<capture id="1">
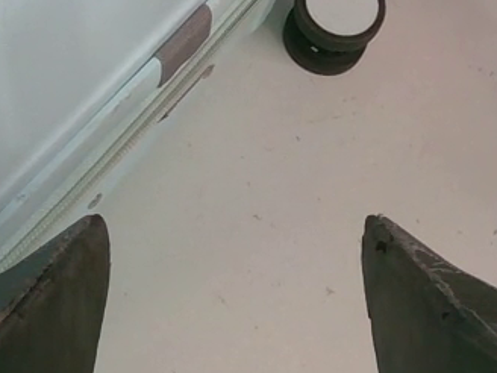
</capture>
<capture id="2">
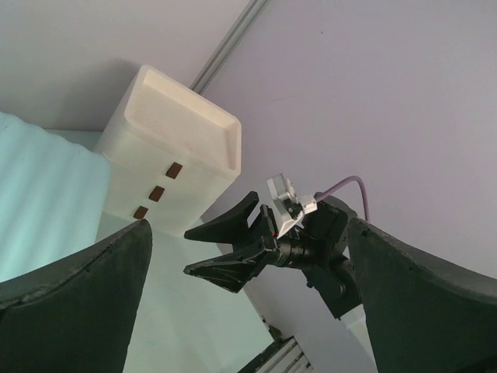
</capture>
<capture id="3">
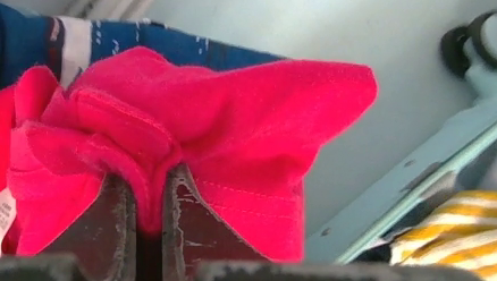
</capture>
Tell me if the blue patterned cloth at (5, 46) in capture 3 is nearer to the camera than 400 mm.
Yes.
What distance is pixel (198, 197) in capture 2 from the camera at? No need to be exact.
~767 mm.
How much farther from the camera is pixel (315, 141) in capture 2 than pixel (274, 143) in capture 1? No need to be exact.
423 mm.
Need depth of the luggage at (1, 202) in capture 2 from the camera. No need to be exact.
~385 mm.
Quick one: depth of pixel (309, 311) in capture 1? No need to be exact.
~358 mm.
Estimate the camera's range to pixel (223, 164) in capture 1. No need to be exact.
~380 mm.
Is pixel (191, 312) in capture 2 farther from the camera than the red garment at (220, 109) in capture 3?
Yes.
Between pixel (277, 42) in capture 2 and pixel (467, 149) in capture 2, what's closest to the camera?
Pixel (467, 149) in capture 2.
